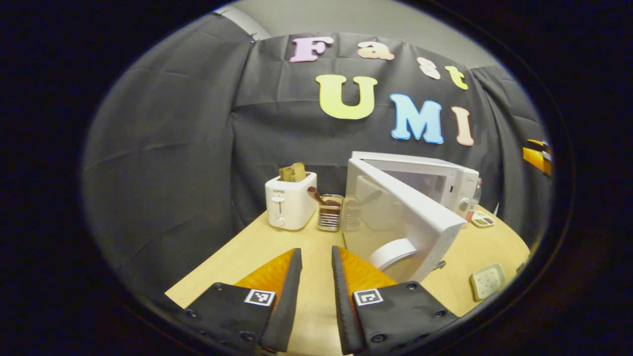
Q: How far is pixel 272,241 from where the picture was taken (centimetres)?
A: approx. 44.1 centimetres
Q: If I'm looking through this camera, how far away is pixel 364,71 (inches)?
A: approx. 28.1 inches
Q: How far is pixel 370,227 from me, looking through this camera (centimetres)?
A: approx. 22.1 centimetres
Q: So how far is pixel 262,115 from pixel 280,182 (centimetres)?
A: approx. 54.5 centimetres
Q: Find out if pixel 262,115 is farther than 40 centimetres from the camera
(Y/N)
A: Y
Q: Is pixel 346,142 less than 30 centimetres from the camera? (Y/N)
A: N
